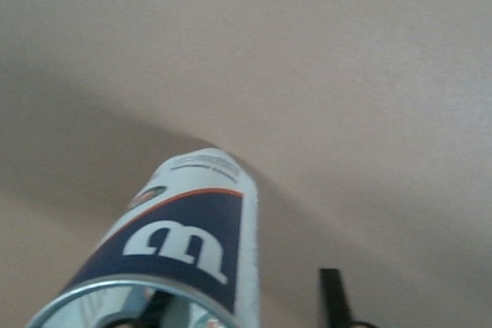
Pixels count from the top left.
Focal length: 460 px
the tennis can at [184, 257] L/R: Left.
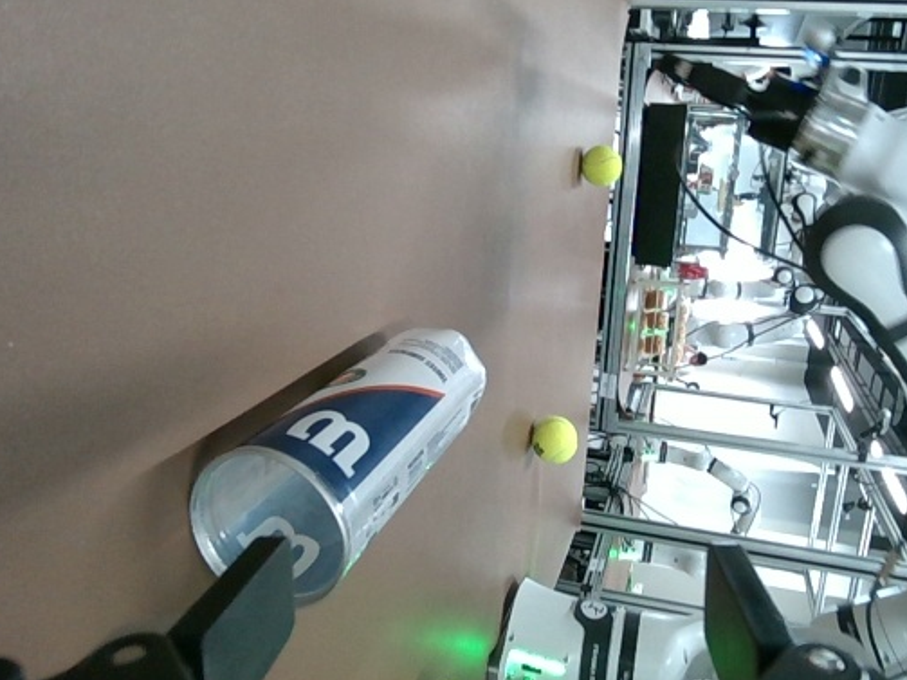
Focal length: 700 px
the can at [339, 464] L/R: Left.
